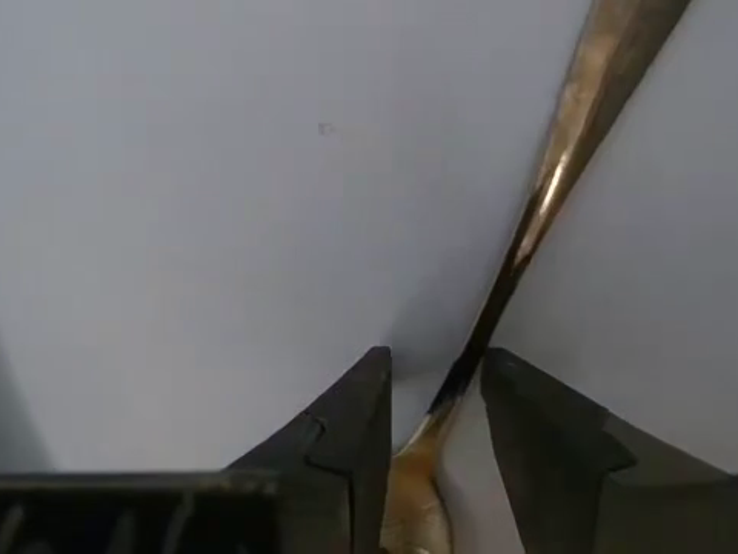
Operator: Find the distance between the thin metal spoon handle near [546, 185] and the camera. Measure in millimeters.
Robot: 92 millimeters.
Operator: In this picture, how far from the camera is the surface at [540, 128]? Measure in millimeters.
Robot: 92 millimeters.
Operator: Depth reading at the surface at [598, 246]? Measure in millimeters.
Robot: 95 millimeters.
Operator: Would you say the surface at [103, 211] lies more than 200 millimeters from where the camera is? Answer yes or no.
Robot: No.
